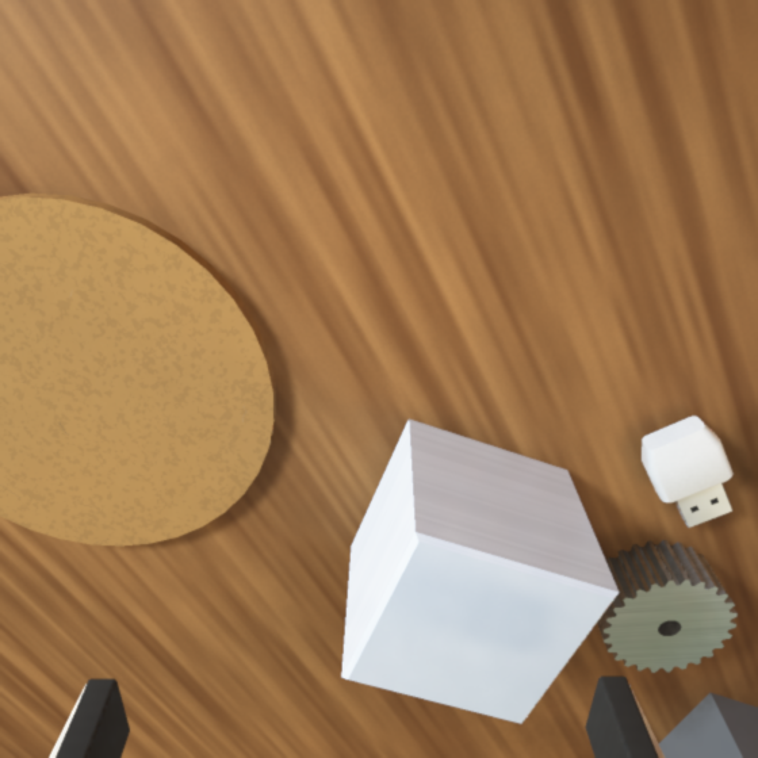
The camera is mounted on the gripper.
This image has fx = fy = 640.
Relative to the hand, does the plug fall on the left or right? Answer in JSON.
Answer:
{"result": "right"}
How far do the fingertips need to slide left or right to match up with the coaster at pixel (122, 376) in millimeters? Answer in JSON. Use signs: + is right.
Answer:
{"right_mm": -58}
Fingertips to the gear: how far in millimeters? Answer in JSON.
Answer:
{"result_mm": 95}
